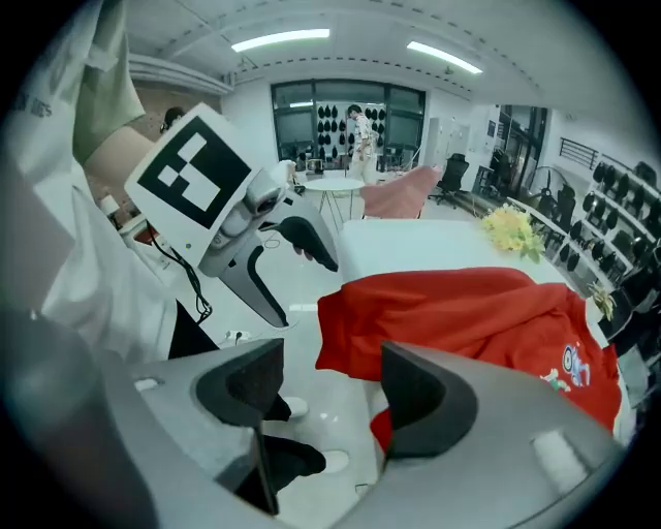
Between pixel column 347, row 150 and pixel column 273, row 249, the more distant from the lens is pixel column 347, row 150.
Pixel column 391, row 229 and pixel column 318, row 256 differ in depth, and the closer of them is pixel column 318, row 256.
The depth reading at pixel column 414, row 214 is 1.4 meters.
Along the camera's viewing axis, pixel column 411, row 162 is 3.3 meters out.
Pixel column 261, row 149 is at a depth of 3.0 meters.
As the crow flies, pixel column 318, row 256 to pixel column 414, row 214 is 1.5 meters.
